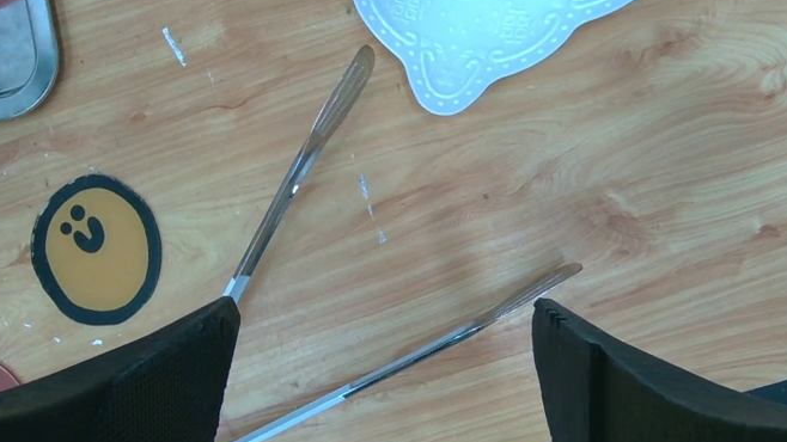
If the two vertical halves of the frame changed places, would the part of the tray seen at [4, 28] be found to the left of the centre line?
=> No
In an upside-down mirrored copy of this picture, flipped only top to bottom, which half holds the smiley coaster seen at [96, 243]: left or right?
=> Left
